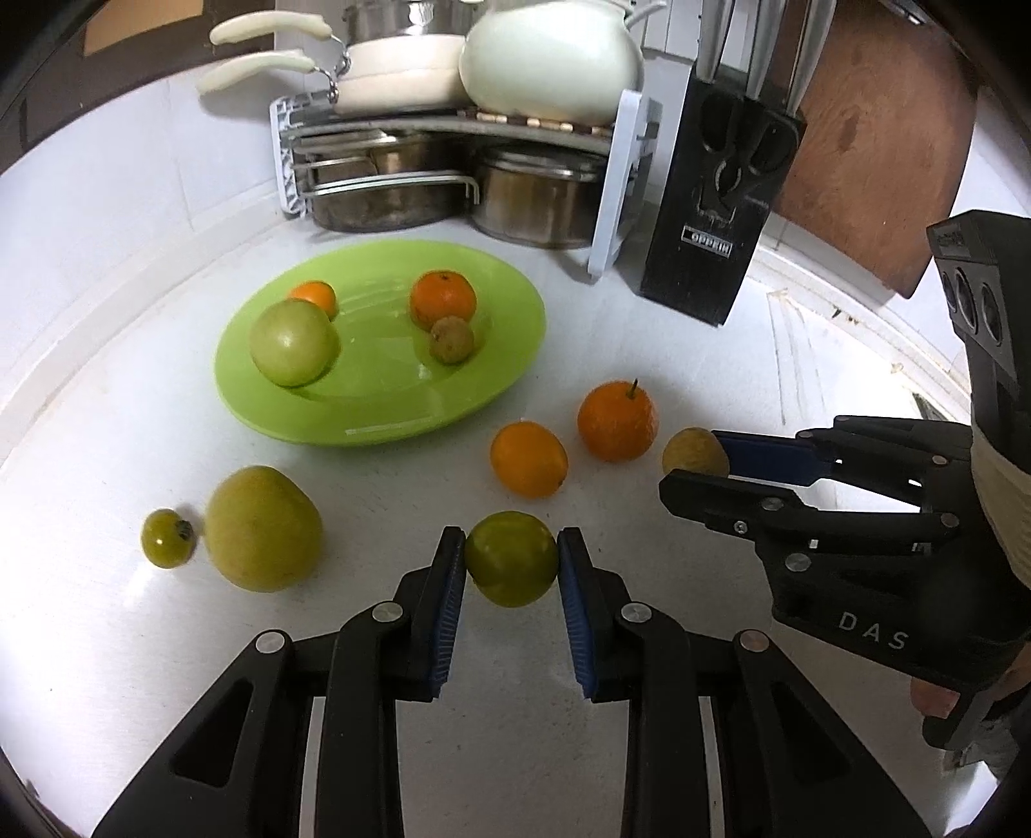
> Moving the knife block at (x=735, y=149) toward the green plate at (x=385, y=388): is that a move to the left or to the right in this view?
left
> Can you confirm whether the orange at (x=528, y=455) is wider than 8 cm? Write 1 for yes and 0 for no.
0
> Toward the orange at (x=528, y=455): must the knife block at (x=735, y=149) shift left or right in the frame?
left
> Going from the knife block at (x=735, y=149) to the pot rack at (x=620, y=138), what are the camera-frame left/right, up/down and forward/back distances? (Unit: centimeters) Count left and down and forward as positive.
(+8.0, -0.7, +2.1)
> Which vertical direction in the image is the green plate at (x=385, y=388) from the pot rack at (x=620, y=138)? Answer up or down.
down
> In the image, to move the pot rack at (x=620, y=138) to the orange at (x=528, y=455), is the direction down or up?
down
